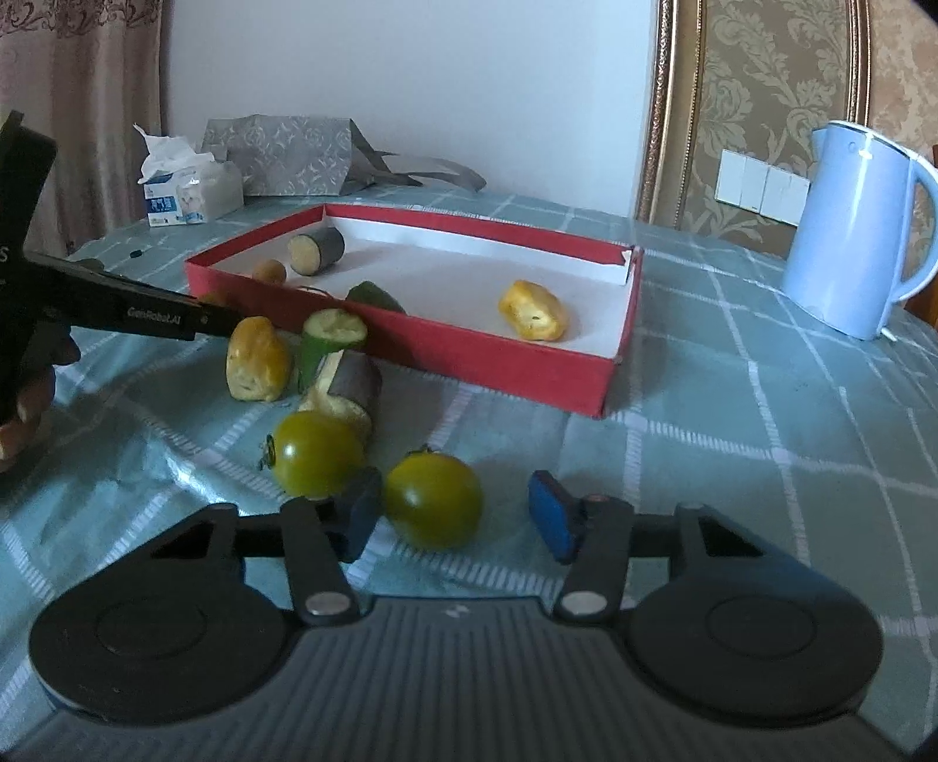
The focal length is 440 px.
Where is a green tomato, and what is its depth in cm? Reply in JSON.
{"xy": [432, 499], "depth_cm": 13.4}
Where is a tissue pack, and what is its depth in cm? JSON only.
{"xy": [187, 191], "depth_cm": 47.4}
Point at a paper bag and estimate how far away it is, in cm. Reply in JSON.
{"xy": [281, 153], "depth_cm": 55.8}
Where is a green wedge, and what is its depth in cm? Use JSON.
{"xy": [375, 296], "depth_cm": 24.5}
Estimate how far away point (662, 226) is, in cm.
58.5
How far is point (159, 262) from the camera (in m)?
0.385
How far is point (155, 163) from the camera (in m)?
0.472
